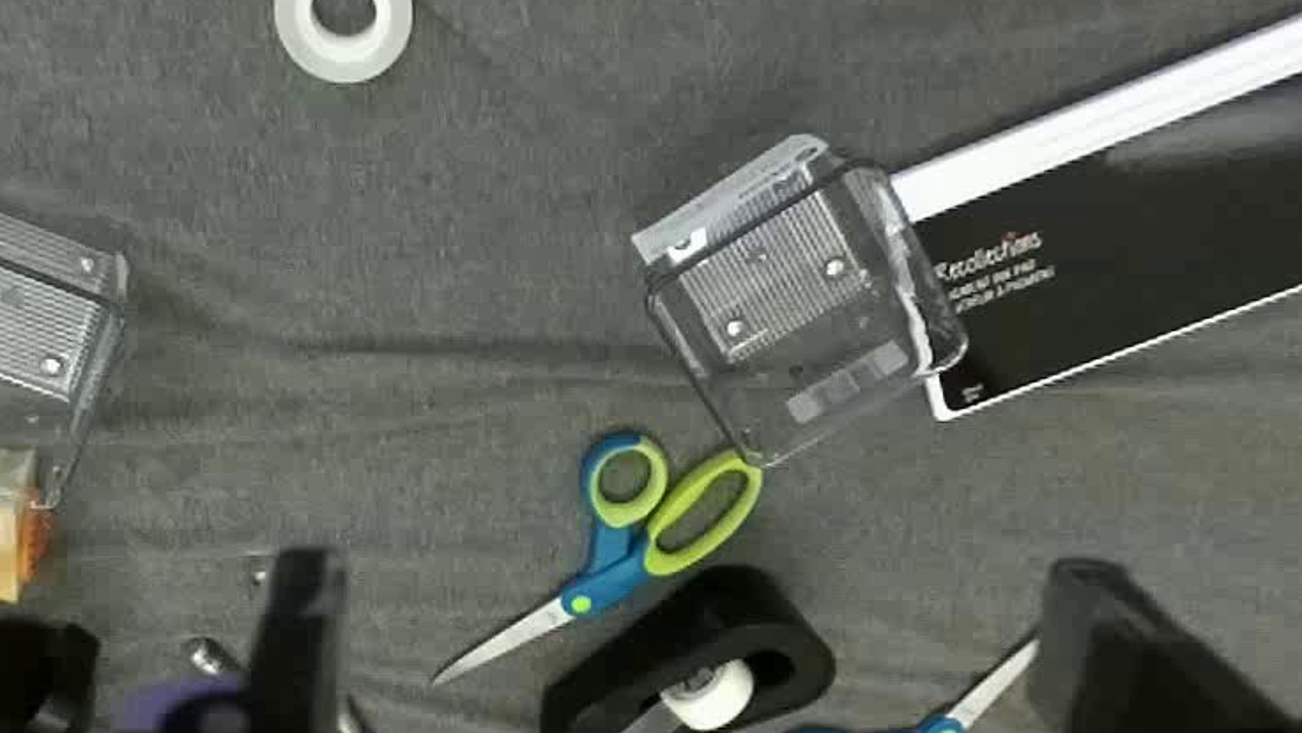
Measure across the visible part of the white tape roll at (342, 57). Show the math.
True size ≈ 5.4 cm
Opposite edges: (273, 7), (411, 7)
Size in pixels = 411 - 273 = 138 px
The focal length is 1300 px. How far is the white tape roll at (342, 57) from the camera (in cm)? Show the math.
Distance from the camera = focal length × true size / size in pixels = 1300 × 5.4 / 138 = 50.9 cm
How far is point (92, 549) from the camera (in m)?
0.642
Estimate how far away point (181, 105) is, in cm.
53.3
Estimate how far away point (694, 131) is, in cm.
55.2
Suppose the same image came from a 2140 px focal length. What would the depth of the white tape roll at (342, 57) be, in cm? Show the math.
Distance from the camera = focal length × true size / size in pixels = 2140 × 5.4 / 138 = 83.7 cm
